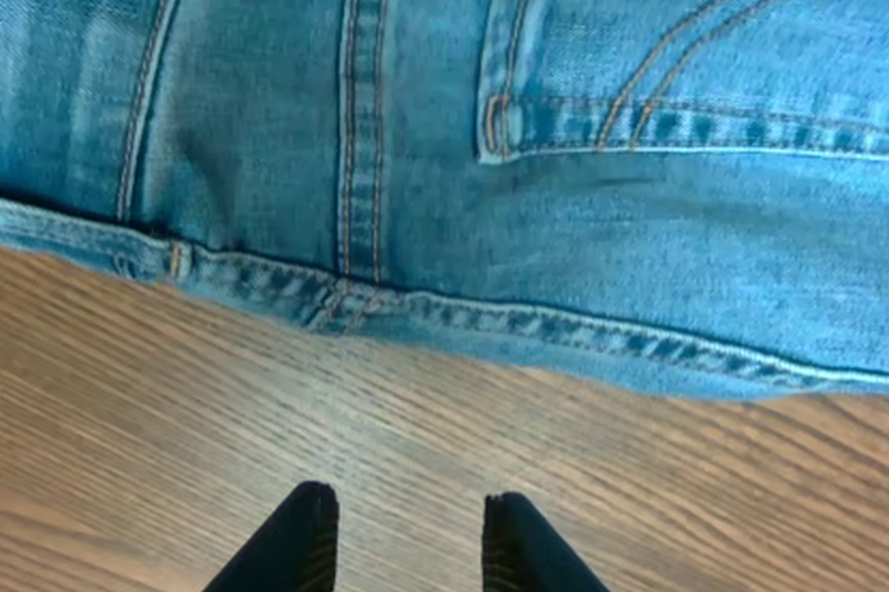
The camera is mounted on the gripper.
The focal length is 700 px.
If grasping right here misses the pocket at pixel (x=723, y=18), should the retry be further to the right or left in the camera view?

Right.

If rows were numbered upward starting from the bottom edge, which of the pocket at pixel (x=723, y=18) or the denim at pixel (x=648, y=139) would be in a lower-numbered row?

The denim.

